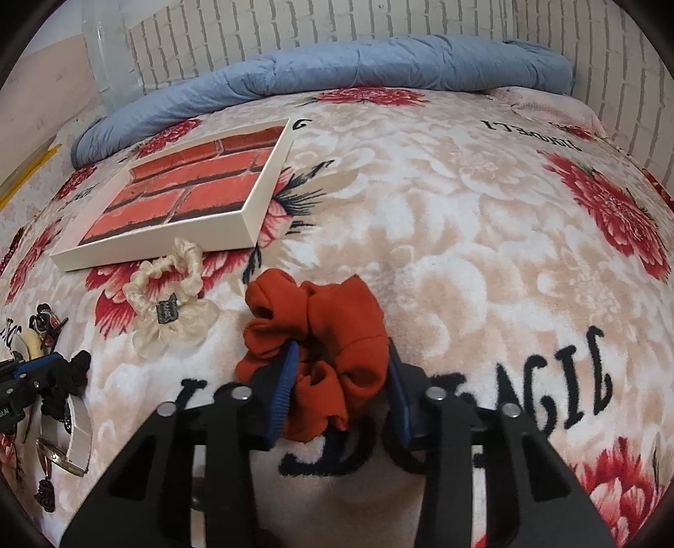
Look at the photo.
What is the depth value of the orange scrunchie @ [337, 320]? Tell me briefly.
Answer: Somewhere near 97 mm.
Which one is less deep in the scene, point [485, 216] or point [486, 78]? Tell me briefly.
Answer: Point [485, 216] is closest.
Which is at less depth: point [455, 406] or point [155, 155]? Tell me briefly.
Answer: Point [455, 406] is the nearer one.
